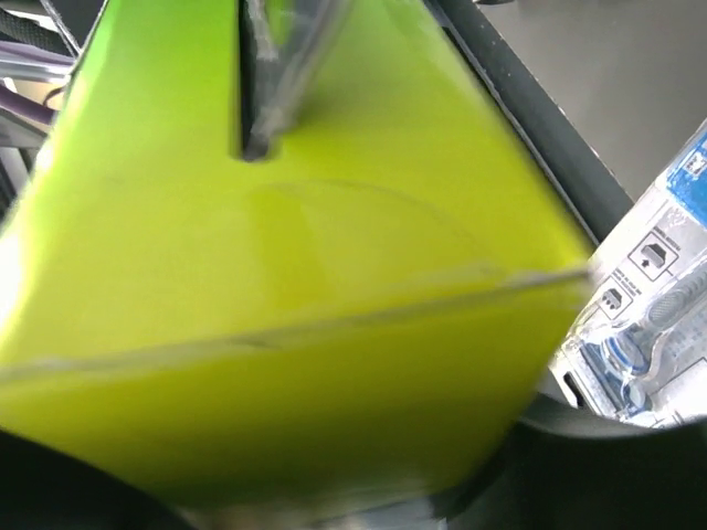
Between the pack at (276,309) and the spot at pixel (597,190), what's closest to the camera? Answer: the pack at (276,309)
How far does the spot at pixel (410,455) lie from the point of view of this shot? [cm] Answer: 6.8 cm
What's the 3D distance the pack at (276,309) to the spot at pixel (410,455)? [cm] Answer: 3.8 cm
